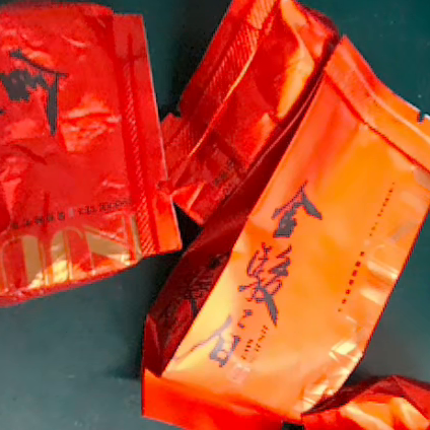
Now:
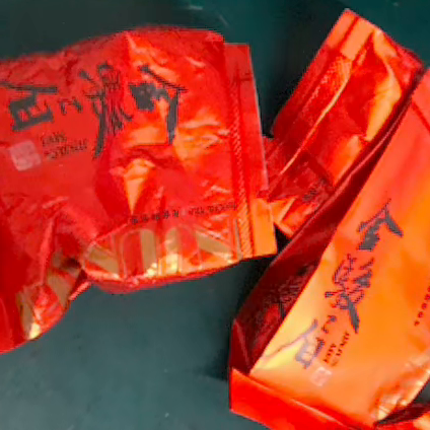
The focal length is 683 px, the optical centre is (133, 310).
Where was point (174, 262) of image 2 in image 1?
[63, 269]
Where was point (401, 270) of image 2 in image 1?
[321, 256]
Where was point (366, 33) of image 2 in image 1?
[273, 0]
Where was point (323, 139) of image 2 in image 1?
[232, 117]
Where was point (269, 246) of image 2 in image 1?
[173, 242]
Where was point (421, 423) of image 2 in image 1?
[348, 410]
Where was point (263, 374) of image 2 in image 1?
[176, 375]
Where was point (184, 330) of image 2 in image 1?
[90, 330]
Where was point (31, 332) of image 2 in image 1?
out of view
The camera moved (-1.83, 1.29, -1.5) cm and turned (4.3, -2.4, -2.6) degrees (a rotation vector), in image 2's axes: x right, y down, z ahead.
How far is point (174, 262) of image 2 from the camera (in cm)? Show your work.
Match in image 1: (63, 269)
Lens distortion: small
Corrected for the turn = (63, 269) rotated by (-4.3, 2.4, 2.6) degrees = (93, 318)
Shift in x = 93 − 174 = -81 px
Pixels from centre = 93 − 133 = -40 px
Depth = (focal length × move right − pixels from centre × move ahead) ÷ shift = (683 × (-1.83) − (-40) × (-1.5)) ÷ (-81) = (-1249.89 − 60) ÷ (-81) = -1309.89 ÷ (-81) = 16.2 cm
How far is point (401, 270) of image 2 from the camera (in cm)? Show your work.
Match in image 1: (321, 256)
Lens distortion: small
Corrected for the turn = (321, 256) rotated by (-4.3, 2.4, 2.6) degrees = (353, 316)
Shift in x = 353 − 401 = -48 px
Pixels from centre = 353 − 133 = 220 px
Depth = (focal length × move right − pixels from centre × move ahead) ÷ shift = (683 × (-1.83) − 220 × (-1.5)) ÷ (-48) = (-1249.89 − (-330)) ÷ (-48) = -919.89 ÷ (-48) = 19.2 cm
